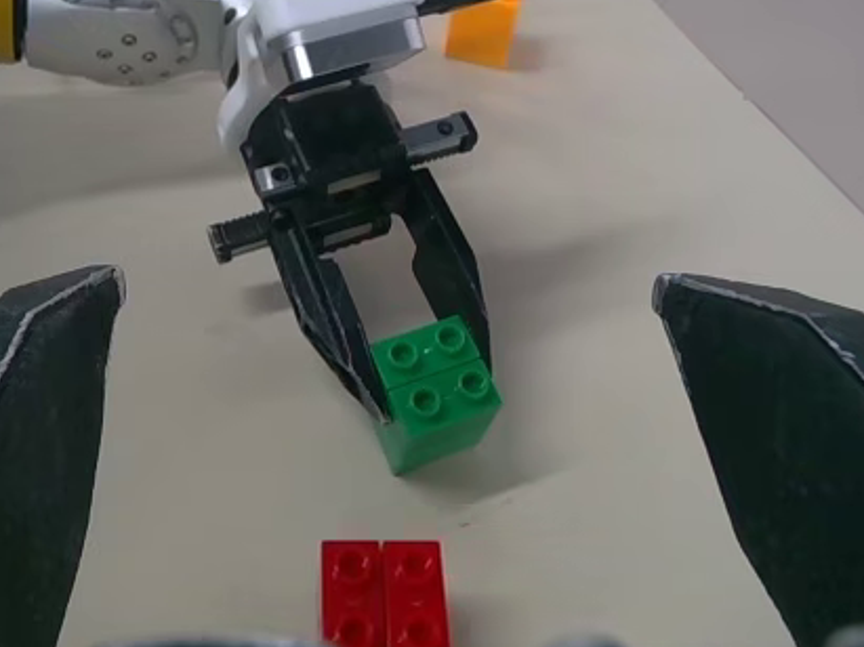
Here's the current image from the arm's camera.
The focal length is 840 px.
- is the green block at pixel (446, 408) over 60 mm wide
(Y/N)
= N.
